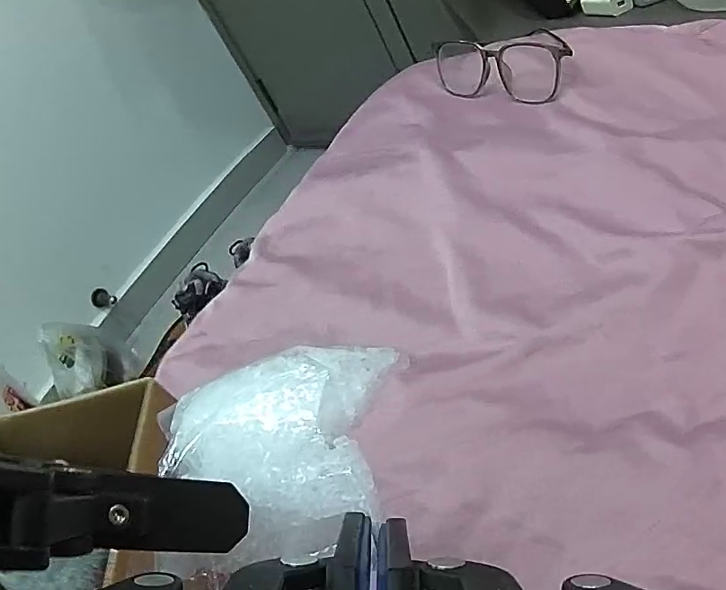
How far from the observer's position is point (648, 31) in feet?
1.69

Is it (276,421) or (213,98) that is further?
(213,98)

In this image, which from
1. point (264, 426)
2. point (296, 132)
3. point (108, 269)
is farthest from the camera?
point (296, 132)

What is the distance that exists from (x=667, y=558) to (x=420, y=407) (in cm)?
16.0

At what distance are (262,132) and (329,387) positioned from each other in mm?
1656

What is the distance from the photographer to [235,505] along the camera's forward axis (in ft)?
0.45

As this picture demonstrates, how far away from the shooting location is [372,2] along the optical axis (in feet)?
4.24

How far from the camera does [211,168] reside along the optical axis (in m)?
1.63

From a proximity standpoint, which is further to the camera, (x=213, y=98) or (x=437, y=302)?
(x=213, y=98)

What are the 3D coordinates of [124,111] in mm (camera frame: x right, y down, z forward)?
(-539, -427, 1425)

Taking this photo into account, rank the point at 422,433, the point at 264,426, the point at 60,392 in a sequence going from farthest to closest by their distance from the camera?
the point at 60,392
the point at 422,433
the point at 264,426

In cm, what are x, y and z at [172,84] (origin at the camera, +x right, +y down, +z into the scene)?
(-45.1, -50.9, 151.3)

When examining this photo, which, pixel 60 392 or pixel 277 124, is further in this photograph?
pixel 277 124

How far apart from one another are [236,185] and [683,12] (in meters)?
1.25

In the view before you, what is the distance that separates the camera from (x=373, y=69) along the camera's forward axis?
1.44m

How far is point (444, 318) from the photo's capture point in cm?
40.1

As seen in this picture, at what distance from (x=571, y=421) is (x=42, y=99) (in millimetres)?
1332

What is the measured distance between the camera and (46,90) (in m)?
1.28

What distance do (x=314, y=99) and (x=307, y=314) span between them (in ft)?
4.17

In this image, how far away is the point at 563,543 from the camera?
26.7 centimetres

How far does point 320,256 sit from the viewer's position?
497 millimetres

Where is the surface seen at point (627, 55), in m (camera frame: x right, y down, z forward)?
(0.214, -0.201, 0.497)

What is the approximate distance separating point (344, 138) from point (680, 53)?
30.7 cm
